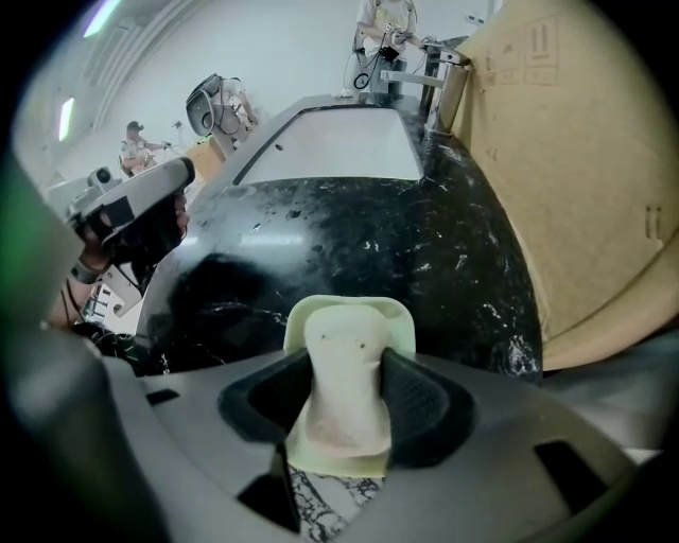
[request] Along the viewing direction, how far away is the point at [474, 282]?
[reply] Approx. 12.3 cm
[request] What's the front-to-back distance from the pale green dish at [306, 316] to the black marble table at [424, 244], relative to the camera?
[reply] Approx. 4.0 cm
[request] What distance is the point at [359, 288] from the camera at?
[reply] Approx. 13.0 cm
